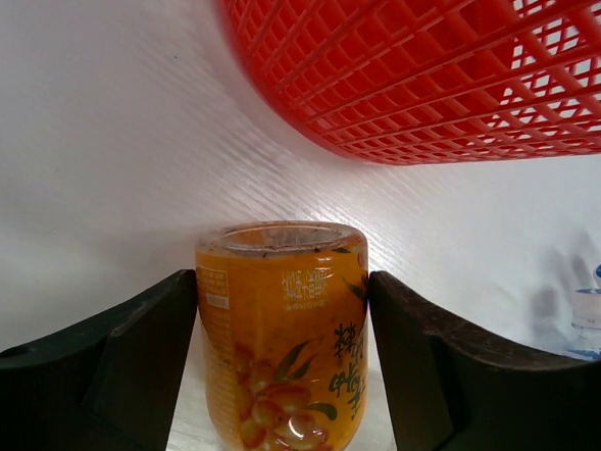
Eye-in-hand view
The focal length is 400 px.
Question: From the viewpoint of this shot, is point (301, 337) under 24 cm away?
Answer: yes

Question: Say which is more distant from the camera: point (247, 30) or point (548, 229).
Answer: point (548, 229)

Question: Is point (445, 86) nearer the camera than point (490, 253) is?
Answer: yes

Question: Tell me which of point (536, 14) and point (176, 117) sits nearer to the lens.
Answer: point (536, 14)

